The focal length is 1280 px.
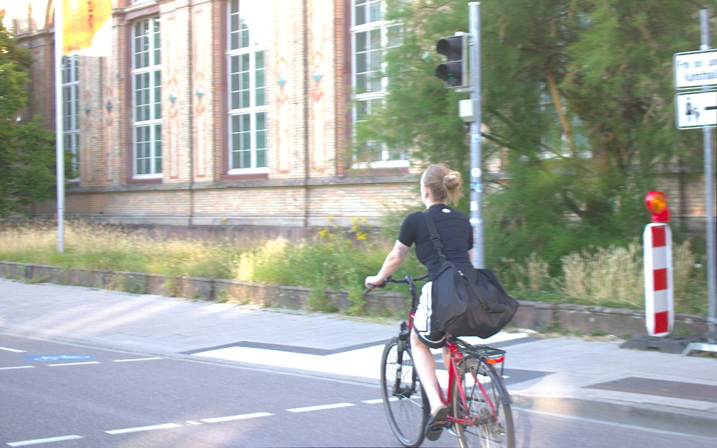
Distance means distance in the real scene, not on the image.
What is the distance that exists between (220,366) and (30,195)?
94.2ft

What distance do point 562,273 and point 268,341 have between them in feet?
11.1

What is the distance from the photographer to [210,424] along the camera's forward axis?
909 centimetres

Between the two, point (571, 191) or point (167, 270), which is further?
point (167, 270)

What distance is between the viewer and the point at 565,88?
618 inches

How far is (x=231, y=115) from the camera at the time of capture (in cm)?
3022

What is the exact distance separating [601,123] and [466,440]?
380 inches

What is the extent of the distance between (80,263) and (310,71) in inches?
274

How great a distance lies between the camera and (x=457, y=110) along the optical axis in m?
15.4

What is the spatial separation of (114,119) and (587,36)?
72.4 ft

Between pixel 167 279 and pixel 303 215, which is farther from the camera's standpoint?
pixel 303 215

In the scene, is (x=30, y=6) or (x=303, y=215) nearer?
(x=303, y=215)

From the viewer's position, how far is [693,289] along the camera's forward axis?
13.5 m

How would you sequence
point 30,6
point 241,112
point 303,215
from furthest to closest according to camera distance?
1. point 30,6
2. point 241,112
3. point 303,215

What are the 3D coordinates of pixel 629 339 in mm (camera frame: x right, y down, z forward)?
(2659, 1154, 12425)

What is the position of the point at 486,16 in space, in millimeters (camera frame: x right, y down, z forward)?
(1394, -2148, 13657)

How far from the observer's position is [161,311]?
17.8 meters

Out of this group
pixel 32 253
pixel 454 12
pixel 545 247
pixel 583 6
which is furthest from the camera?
pixel 32 253

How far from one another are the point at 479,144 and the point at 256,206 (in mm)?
13690

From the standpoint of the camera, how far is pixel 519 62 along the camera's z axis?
1480cm

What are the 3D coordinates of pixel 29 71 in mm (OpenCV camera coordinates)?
(-8155, -3674, 31955)

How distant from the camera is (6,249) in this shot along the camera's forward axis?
26298 mm

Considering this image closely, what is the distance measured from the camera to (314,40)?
2693 centimetres
